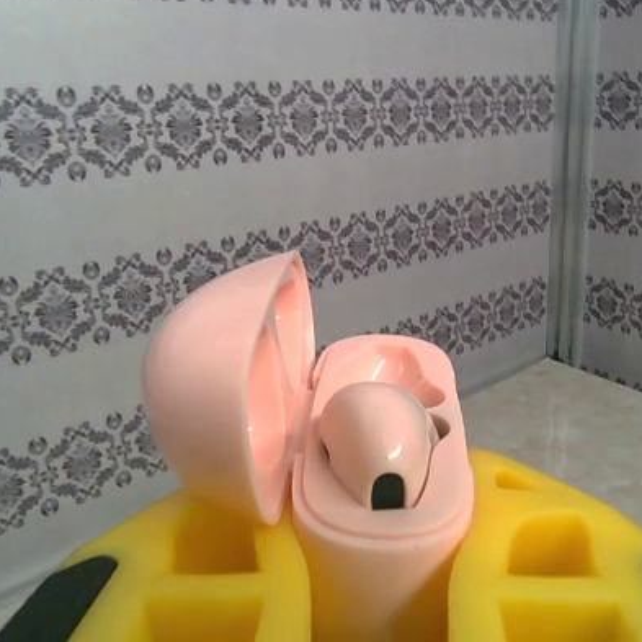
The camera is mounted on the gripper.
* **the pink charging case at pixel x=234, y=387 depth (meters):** 0.06
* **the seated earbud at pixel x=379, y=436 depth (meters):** 0.07
